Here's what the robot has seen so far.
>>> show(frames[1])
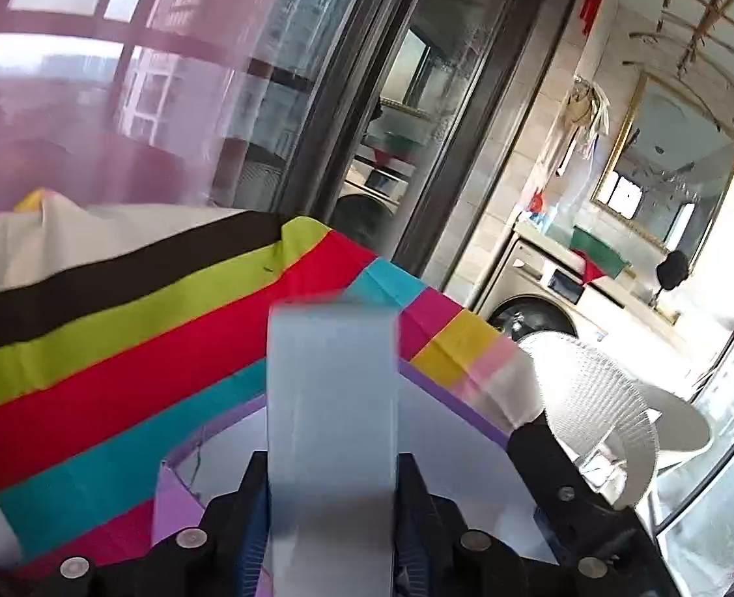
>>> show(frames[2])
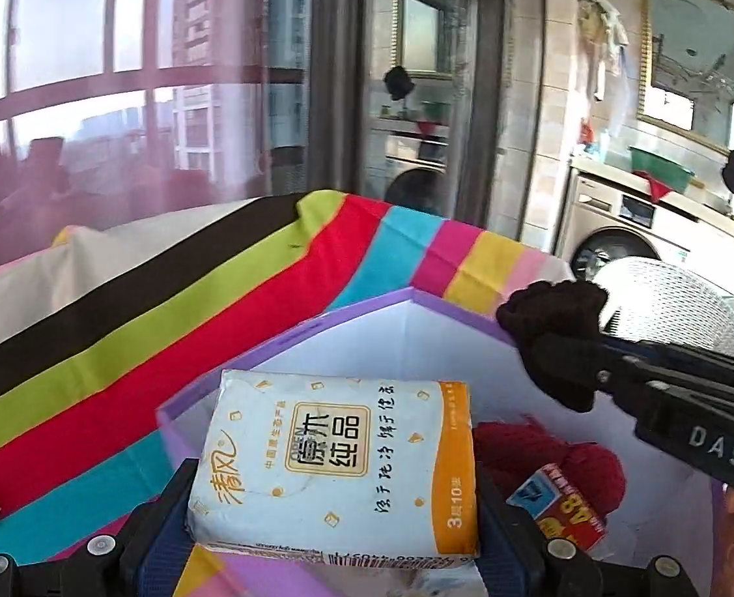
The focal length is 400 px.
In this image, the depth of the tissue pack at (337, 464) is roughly 3.6 inches.
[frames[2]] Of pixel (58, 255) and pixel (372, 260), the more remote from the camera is pixel (372, 260).
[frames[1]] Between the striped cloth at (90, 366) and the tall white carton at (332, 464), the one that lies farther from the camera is the striped cloth.
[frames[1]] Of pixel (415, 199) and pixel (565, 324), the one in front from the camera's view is pixel (415, 199).
